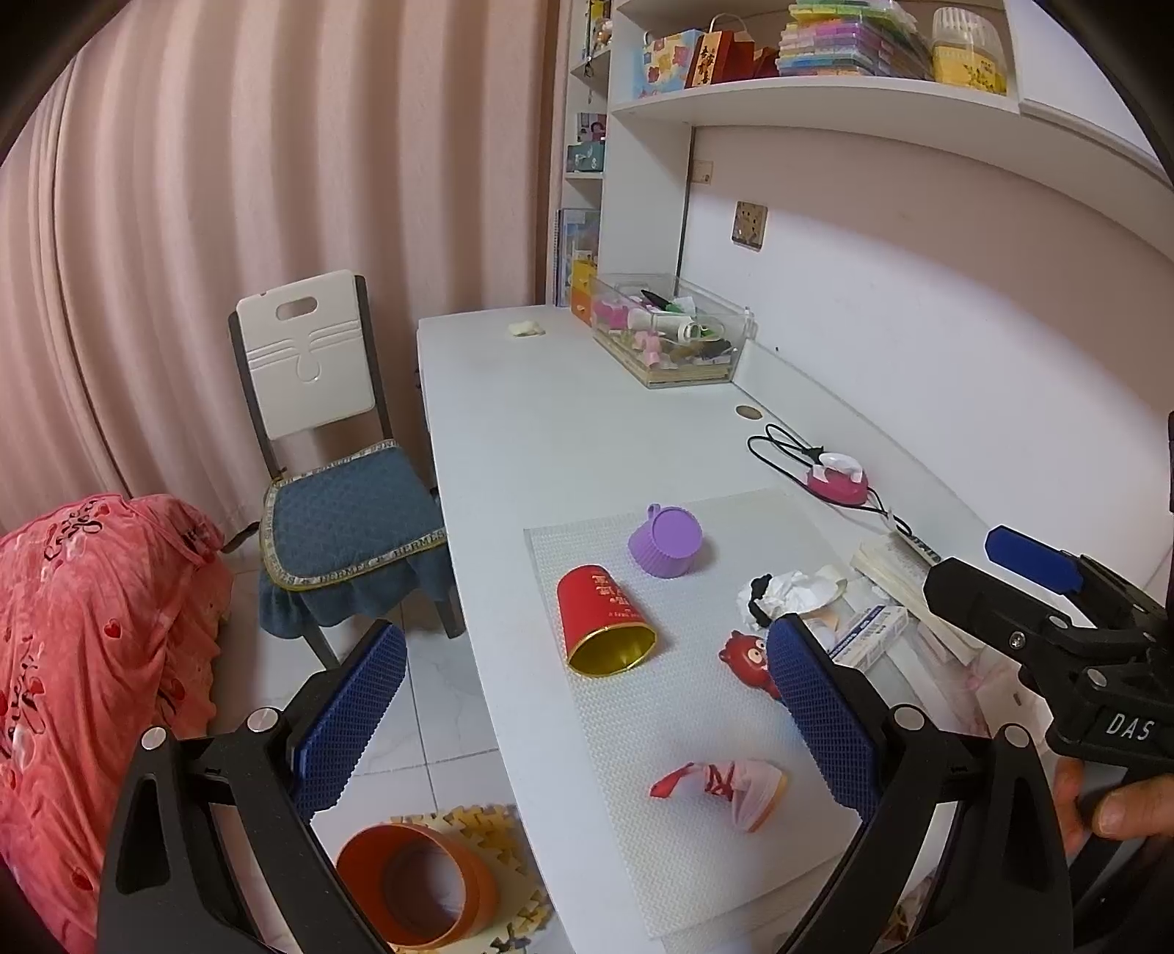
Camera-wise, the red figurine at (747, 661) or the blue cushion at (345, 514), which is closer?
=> the red figurine
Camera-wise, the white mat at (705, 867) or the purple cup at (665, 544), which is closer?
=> the white mat
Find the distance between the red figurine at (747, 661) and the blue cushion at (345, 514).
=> approx. 88.7 cm
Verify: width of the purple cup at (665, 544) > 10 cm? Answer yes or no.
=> no
